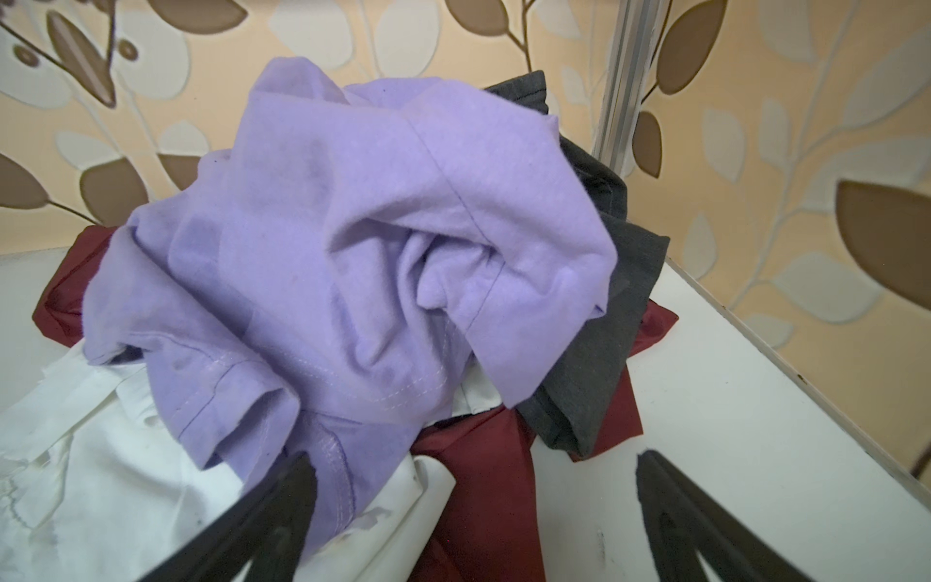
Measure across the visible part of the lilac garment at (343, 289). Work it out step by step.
Real size ≈ 17.5 cm
Opposite edges: (191, 457), (513, 104)
Size in pixels = sqrt((513 - 191)^2 + (457 - 104)^2) = 478 px
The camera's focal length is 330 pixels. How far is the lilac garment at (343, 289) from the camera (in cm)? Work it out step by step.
Distance from the camera = focal length * real size / size in pixels = 330 * 17.5 / 478 = 12.1 cm
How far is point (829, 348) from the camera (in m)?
0.26
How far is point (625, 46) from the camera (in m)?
0.40
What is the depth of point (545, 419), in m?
0.19
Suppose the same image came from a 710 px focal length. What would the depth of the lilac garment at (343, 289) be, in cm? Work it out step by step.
Distance from the camera = focal length * real size / size in pixels = 710 * 17.5 / 478 = 26.0 cm
